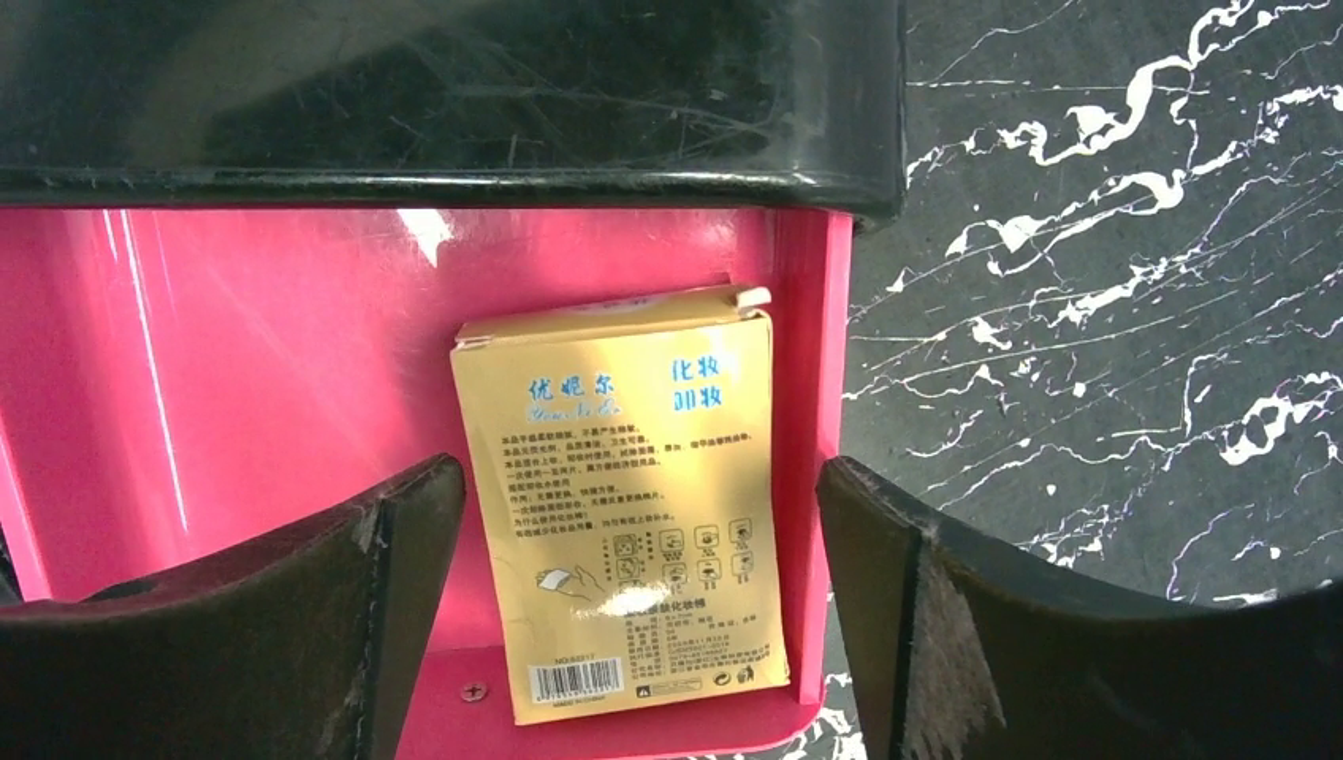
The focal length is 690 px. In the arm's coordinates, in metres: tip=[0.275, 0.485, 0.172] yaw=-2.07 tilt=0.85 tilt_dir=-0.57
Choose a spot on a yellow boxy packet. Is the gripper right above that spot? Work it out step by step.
Yellow boxy packet: at (613, 391)
Where the gripper would land: (636, 468)
Offset right in the picture: about -0.006 m
Offset up in the picture: about 0.016 m
Picture right, in the arm's axes = (cos(yaw), sin(yaw)) = (cos(-2.07), sin(-2.07)) = (-0.479, -0.878)
Picture up, in the arm's axes = (-sin(yaw), cos(yaw)) = (0.878, -0.479)
Move = offset right * picture right + offset up * picture up = -0.006 * (-0.479, -0.878) + 0.016 * (0.878, -0.479) = (0.017, -0.002) m
New position = tip + move = (0.275, 0.485) + (0.017, -0.002) = (0.292, 0.483) m
Length of the move = sqrt(0.017^2 + (-0.002)^2) = 0.017 m
Lined up (within 0.02 m)? 0.017 < 0.02, so yes
